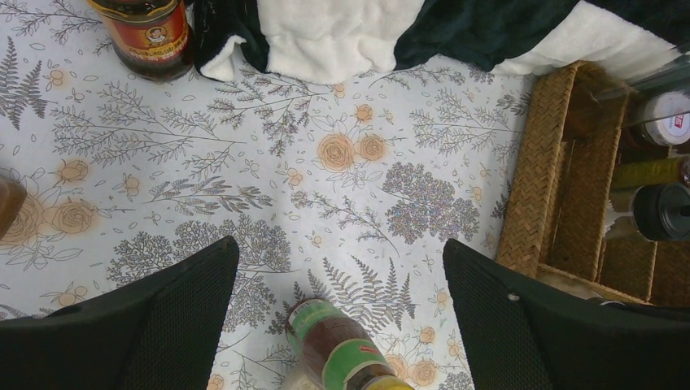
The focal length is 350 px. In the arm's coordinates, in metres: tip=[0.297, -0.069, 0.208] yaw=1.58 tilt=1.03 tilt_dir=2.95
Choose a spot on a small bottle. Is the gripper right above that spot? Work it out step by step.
Small bottle: pixel (336, 351)
Where the gripper would land: (278, 243)
Error right in the image: about 0.020 m
Error up in the image: about -0.067 m
Image right, in the arm's axes = (cos(yaw), sin(yaw)) = (cos(1.58), sin(1.58)) = (-0.009, 1.000)
Image up, in the arm's axes = (-sin(yaw), cos(yaw)) = (-1.000, -0.009)
Move = error right * image right + error up * image up = 0.020 * (-0.009, 1.000) + (-0.067) * (-1.000, -0.009) = (0.067, 0.021) m
Goal = tip + move = (0.297, -0.069) + (0.067, 0.021) = (0.364, -0.048) m
Distance to move = sqrt(0.067^2 + 0.021^2) = 0.070 m
Lined up (within 0.02 m)? 0.070 >= 0.02, so no
